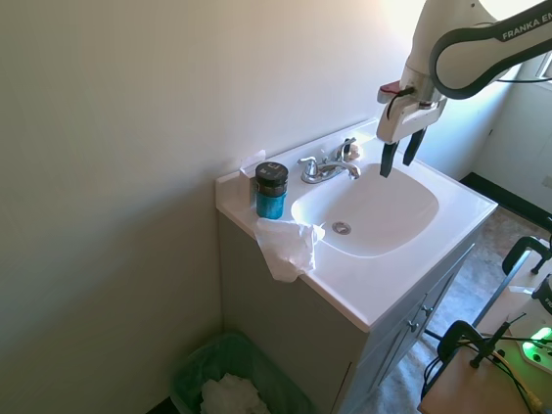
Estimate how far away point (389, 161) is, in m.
0.796
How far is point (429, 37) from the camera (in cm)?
64.7
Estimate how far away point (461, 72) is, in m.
0.562
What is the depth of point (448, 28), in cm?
63.1
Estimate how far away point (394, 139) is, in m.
0.733
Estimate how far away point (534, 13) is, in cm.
49.7
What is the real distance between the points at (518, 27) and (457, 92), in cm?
10.8
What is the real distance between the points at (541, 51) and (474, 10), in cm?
16.0
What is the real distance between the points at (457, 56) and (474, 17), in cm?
12.1
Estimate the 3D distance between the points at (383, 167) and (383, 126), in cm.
11.8
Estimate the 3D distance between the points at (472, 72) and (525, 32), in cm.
7.7
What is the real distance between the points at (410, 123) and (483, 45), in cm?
21.9
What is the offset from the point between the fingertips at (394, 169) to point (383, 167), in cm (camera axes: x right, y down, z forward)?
-3.4, 0.3, -4.2
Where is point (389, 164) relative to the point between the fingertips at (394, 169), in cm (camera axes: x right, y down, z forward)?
-2.5, 0.0, -5.9
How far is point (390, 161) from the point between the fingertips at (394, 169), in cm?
7.0
